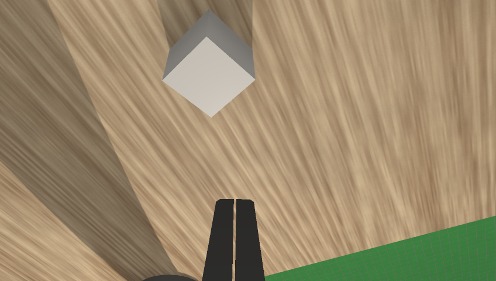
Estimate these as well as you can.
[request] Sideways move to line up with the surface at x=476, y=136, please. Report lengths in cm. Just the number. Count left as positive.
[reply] -21
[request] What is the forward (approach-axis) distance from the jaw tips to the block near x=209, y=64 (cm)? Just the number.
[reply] 12
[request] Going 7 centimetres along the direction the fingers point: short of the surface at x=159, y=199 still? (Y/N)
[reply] Y.
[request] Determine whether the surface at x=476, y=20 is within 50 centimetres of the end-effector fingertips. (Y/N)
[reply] Y.
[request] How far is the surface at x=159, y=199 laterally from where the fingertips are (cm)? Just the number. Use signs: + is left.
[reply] 8
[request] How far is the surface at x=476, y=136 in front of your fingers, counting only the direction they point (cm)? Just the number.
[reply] 16
